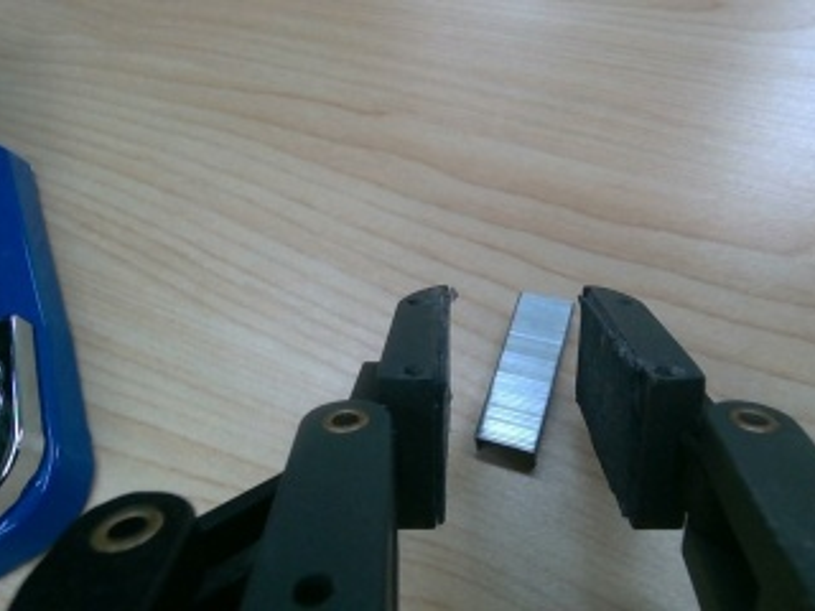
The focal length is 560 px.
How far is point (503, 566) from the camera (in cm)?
10.2
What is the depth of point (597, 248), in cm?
14.2
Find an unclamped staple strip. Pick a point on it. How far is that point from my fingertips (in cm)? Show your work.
Where the fingertips would meet: at (516, 337), depth ~ 11.2 cm
Unclamped staple strip: at (525, 372), depth ~ 11.6 cm
Ahead = object depth - fingertip depth = 11.6 - 11.2 = 0.4 cm
Right of the fingertips ~ 0.2 cm
Down from the fingertips ~ 0.8 cm
Distance = sqrt(ahead**2 + right**2 + down**2) = sqrt(0.4**2 + 0.2**2 + 0.8**2) = 0.9 cm
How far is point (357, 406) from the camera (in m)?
0.070
